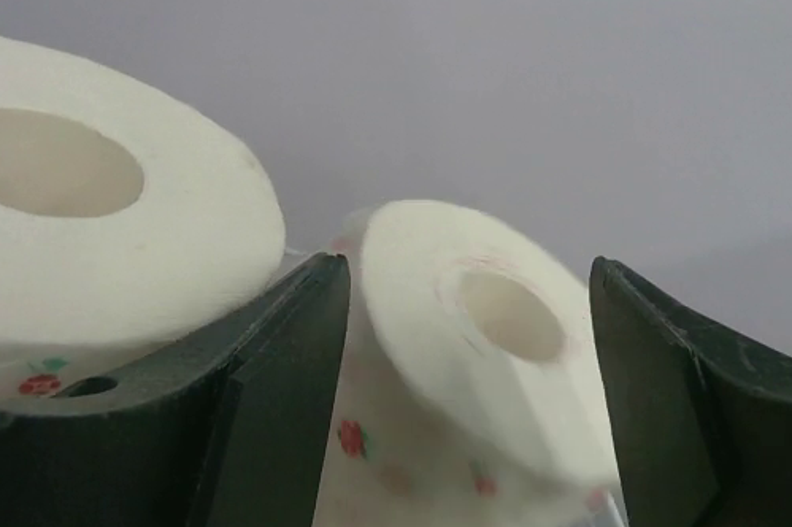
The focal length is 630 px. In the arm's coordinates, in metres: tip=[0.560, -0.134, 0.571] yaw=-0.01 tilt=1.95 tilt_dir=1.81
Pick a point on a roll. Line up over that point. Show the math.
Roll: at (129, 219)
Spot straight below the gripper: (421, 337)
Error right in the picture ≈ -0.071 m
Error up in the picture ≈ -0.010 m, ignoring height (the point only appears above the landing spot because of the viewpoint)
Picture right, in the arm's axes = (cos(yaw), sin(yaw)) = (cos(-0.01), sin(-0.01)) = (1.000, -0.010)
Picture up, in the arm's axes = (-sin(yaw), cos(yaw)) = (0.010, 1.000)
Move = error right × picture right + error up × picture up = -0.071 × (1.000, -0.010) + (-0.010) × (0.010, 1.000) = (-0.071, -0.009) m
New position = tip + move = (0.560, -0.134) + (-0.071, -0.009) = (0.489, -0.143) m
Length of the move = √((-0.071)² + (-0.009)²) = 0.072 m
Lined up before moving (within 0.02 m)? 0.072 ≥ 0.02, so no
